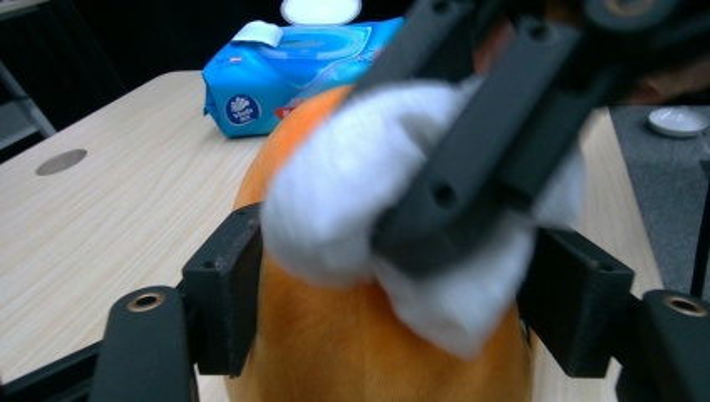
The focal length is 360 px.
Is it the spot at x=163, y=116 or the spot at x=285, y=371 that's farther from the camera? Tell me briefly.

That's the spot at x=163, y=116.

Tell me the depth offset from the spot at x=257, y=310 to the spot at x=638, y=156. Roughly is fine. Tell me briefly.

My estimate is 115 cm.

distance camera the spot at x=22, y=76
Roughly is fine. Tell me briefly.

Roughly 157 cm.

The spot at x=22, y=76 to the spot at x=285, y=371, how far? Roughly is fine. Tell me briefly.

~215 cm

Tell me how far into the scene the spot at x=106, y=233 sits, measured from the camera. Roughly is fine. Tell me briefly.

Its depth is about 28 cm.

